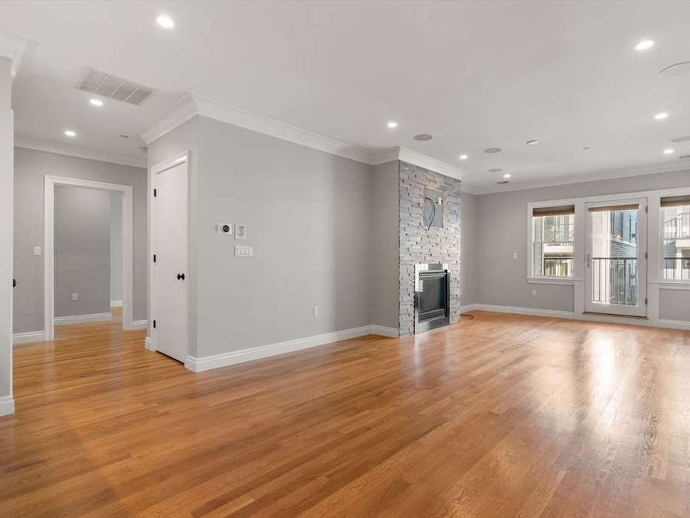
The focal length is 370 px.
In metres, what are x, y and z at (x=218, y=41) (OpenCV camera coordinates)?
(-0.92, -1.59, 2.72)

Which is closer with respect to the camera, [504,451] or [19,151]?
[504,451]

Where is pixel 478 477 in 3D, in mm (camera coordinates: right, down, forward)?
(694, 1134, 1894)

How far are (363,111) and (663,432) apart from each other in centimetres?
369

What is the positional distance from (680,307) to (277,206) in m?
6.71

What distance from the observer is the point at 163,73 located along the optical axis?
3.22m

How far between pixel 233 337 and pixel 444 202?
421cm

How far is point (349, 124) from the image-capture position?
4383 mm

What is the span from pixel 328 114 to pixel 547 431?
3.57m

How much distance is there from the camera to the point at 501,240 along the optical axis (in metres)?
8.04

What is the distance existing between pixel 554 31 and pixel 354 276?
371cm

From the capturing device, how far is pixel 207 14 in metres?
2.42

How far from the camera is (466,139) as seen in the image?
192 inches

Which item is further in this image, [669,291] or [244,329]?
[669,291]

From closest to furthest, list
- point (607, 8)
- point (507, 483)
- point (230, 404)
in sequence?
point (507, 483)
point (607, 8)
point (230, 404)

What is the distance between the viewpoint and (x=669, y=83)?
10.6 feet

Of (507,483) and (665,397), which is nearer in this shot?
(507,483)

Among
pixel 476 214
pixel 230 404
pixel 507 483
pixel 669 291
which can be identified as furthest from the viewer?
pixel 476 214

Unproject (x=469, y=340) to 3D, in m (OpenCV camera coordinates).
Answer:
(1.78, 1.16, 5.20)

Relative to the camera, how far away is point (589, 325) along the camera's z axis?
629cm

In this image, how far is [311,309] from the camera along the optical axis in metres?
4.85

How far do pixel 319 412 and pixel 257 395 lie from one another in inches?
25.1

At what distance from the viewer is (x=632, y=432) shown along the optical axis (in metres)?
2.37
